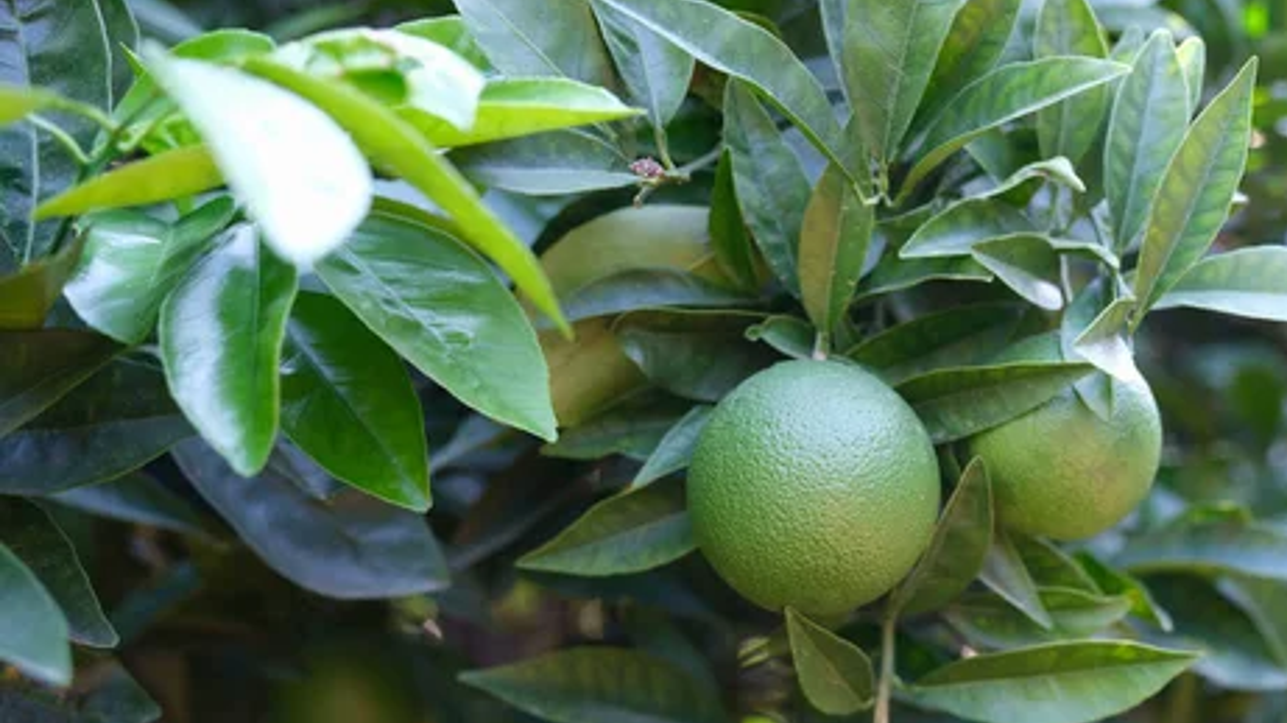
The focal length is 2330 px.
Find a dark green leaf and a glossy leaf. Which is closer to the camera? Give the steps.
Dark green leaf: at (1051, 685), depth ≈ 67.4 cm
Glossy leaf: at (420, 174), depth ≈ 51.8 cm
Compare the depths: 51.8 < 67.4
Closer to the camera: glossy leaf
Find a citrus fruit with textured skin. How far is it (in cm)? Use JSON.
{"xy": [813, 487], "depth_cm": 61.2}
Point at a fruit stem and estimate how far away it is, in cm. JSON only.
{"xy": [880, 707], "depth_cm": 68.9}
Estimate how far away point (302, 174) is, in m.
0.480
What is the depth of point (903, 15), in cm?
63.5
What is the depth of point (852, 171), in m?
0.647
